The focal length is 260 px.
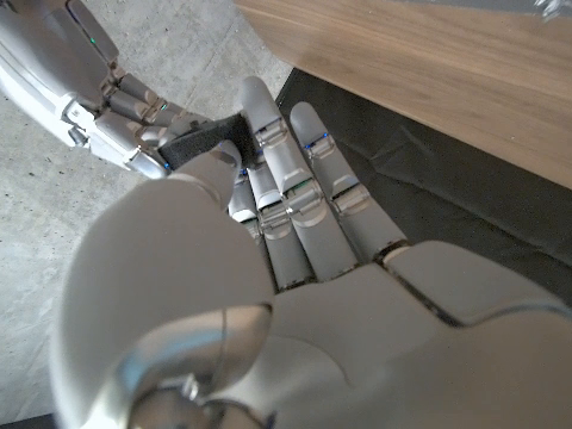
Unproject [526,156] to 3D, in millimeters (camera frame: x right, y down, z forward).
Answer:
(326, -72, 392)

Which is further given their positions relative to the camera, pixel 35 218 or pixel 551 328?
pixel 35 218

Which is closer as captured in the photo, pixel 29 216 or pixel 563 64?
pixel 563 64

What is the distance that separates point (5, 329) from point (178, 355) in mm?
1110

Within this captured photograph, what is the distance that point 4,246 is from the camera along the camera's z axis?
2.032 ft

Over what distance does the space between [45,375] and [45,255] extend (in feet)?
1.765

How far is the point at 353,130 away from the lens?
0.622 metres

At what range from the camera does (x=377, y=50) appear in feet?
1.379

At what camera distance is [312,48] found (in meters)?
0.566

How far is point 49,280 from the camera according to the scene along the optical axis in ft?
2.417

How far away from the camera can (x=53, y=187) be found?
624mm

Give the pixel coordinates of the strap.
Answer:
(209, 137)

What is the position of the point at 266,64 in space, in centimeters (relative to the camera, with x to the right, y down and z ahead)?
(-6.2, -41.2, 80.4)

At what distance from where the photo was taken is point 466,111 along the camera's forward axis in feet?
1.306

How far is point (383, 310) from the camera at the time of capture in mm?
61

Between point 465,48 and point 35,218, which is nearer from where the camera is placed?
point 465,48

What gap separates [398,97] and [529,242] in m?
0.283

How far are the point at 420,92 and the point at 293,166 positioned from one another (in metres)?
0.402
